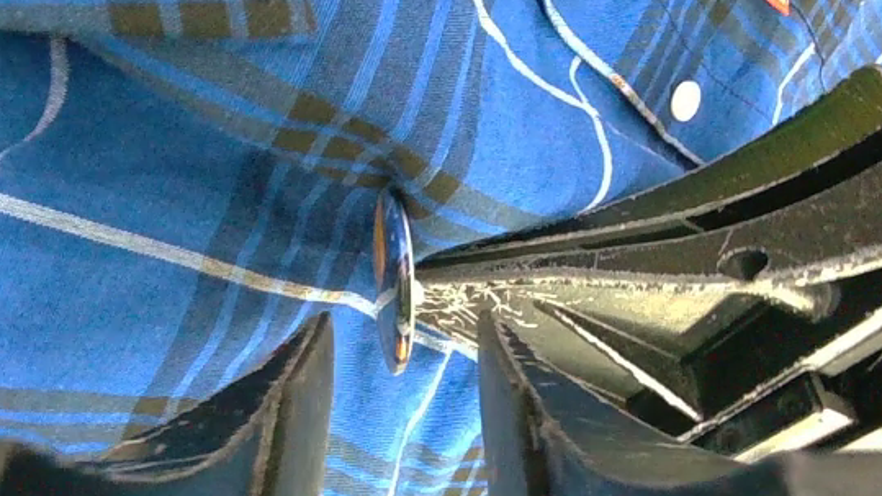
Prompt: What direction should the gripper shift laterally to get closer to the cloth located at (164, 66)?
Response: Left.

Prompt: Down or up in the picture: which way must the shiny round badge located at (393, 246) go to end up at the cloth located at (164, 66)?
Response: Up.

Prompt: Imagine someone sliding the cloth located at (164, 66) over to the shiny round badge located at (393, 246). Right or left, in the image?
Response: Right.

